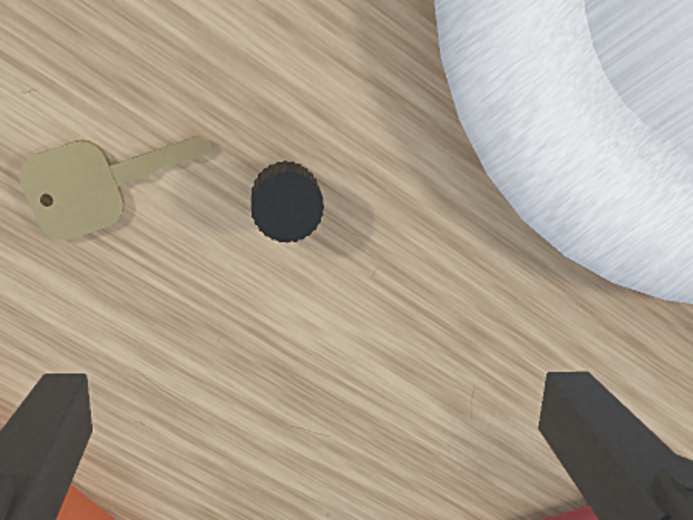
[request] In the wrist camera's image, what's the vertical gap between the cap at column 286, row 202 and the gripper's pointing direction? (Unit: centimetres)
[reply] up 1.8
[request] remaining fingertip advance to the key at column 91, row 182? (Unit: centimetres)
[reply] 9.5
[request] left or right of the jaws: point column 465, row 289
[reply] right
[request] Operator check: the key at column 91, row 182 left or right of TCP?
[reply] left
